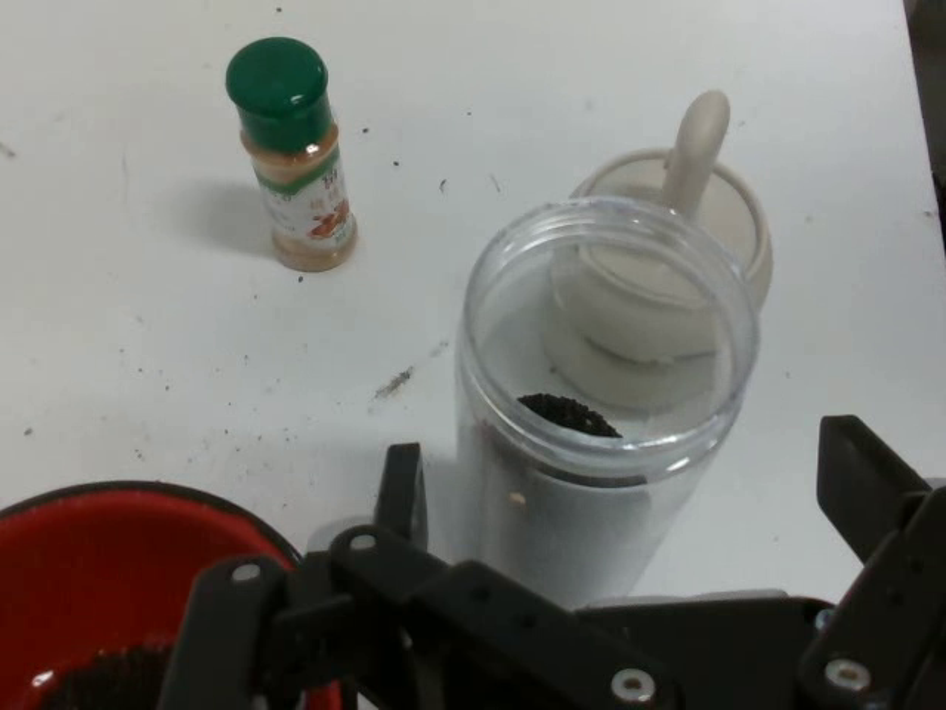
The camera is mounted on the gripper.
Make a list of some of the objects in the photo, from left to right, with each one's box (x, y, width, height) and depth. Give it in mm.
1. red bowl: [0, 482, 300, 228], 299 mm
2. spice bottle: [226, 37, 130, 235], 320 mm
3. white pestle: [659, 90, 71, 129], 275 mm

